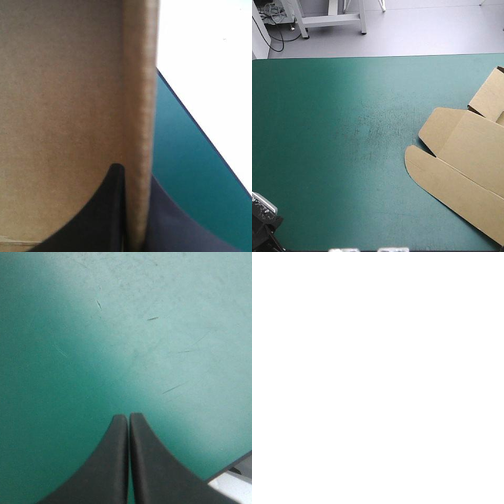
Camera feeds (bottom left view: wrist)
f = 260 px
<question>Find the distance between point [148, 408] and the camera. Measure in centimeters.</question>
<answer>About 20.7 cm from the camera.</answer>
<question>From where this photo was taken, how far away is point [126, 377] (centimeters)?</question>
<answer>I'd say 21.3 cm.</answer>
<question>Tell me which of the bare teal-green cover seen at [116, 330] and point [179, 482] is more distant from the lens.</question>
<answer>Farther: the bare teal-green cover seen at [116, 330]</answer>
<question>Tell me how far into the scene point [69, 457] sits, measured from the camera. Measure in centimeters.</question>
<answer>Point [69, 457] sits about 21.2 cm away.</answer>
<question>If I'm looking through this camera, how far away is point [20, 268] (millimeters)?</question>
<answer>It's 248 mm away.</answer>
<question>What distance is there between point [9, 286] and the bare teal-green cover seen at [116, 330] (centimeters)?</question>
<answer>Approximately 11.6 cm.</answer>
